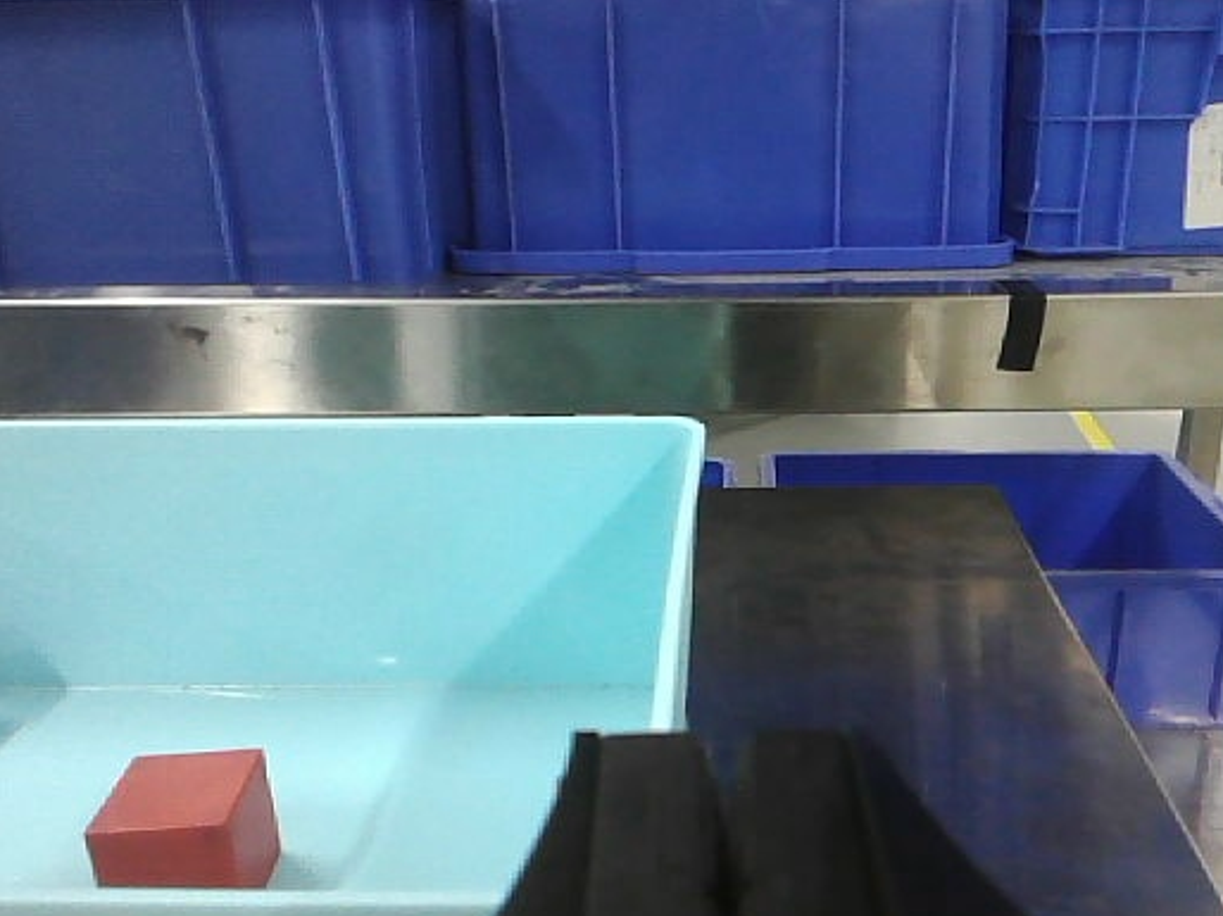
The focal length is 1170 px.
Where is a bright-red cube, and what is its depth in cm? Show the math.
Position in the image: (184, 817)
Edge pixels: (93, 818), (277, 818)
Span in the image = 277 − 93 = 184 px
Physical span ≈ 4.8 cm
Depth = focal length × physical span / span in the image = 1170 × 4.8 / 184 = 30.5 cm
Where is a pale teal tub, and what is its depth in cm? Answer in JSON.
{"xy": [434, 555], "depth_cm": 41.7}
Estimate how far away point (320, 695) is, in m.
0.427
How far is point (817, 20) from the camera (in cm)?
71.8
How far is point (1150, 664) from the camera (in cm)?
115.4
